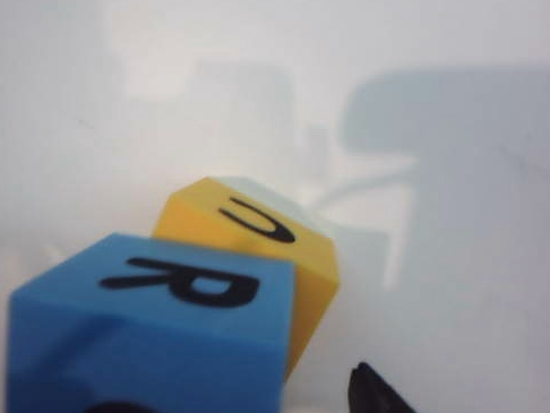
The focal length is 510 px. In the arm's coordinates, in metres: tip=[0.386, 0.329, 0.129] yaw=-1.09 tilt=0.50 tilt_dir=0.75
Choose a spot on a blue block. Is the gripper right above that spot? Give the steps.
Blue block: at (148, 344)
Where the gripper would land: (160, 381)
Error right in the image ~ 0.000 m
Error up in the image ~ 0.010 m
Image right, in the arm's axes = (cos(yaw), sin(yaw)) = (cos(-1.09), sin(-1.09)) = (0.462, -0.887)
Image up, in the arm's axes = (-sin(yaw), cos(yaw)) = (0.887, 0.462)
Move = error right * image right + error up * image up = 0.000 * (0.462, -0.887) + 0.010 * (0.887, 0.462) = (0.009, 0.005) m
New position = tip + move = (0.386, 0.329) + (0.009, 0.005) = (0.395, 0.334) m
Length of the move = sqrt(0.009**2 + 0.005**2) = 0.010 m
Lined up (within 0.02 m)? 0.010 < 0.02, so yes
